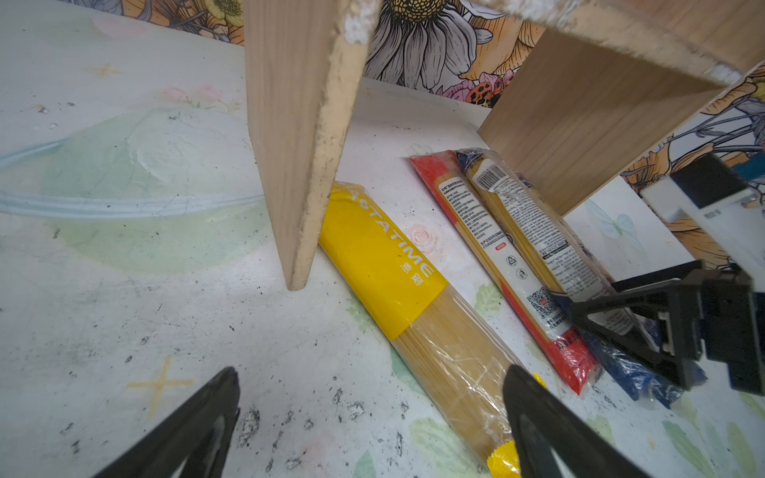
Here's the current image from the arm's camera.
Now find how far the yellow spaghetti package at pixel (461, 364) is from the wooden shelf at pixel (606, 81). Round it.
My estimate is 36 cm.
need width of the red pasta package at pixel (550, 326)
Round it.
Around 4 cm, I'd say.
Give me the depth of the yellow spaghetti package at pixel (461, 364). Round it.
Looks like 20 cm.
